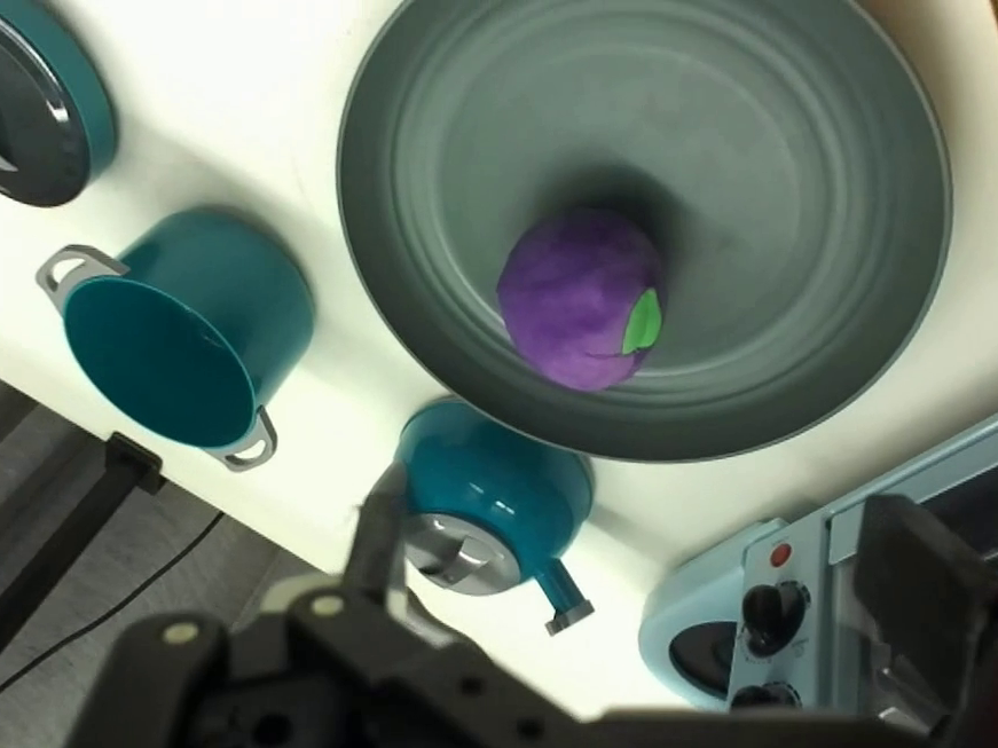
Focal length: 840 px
Question: What does the purple plush measure across, in cm?
Answer: Around 6.7 cm

Question: For this photo, is the grey plate or the teal kettle at <500, 488> closer to the camera?
Answer: The grey plate

Question: Depth of the purple plush from the viewer, in cm?
Answer: Around 33.5 cm

